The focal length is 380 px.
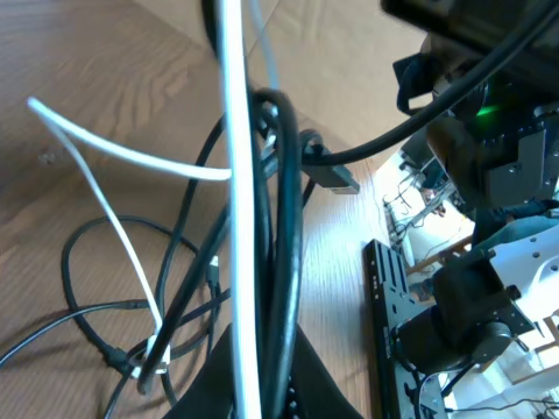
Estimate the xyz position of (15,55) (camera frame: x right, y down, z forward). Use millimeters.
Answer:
(-329, -192, 454)

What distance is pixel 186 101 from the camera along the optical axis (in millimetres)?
616

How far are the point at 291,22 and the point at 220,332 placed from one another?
650 millimetres

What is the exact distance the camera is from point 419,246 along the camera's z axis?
8.294 ft

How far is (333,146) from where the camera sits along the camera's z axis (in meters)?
0.847

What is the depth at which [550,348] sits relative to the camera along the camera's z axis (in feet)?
8.030

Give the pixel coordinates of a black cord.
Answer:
[285,210]

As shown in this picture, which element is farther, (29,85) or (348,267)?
(348,267)

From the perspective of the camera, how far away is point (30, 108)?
400mm

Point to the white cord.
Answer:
[236, 175]

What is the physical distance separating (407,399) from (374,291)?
0.518 ft

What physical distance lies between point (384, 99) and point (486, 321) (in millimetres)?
592

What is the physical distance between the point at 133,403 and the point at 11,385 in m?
0.081

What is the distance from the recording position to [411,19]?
146 mm

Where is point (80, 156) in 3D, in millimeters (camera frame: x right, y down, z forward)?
(-216, -58, 401)

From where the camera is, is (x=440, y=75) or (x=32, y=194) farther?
(x=32, y=194)

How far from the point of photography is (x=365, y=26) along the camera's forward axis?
0.758m

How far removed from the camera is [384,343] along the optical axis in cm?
45.3
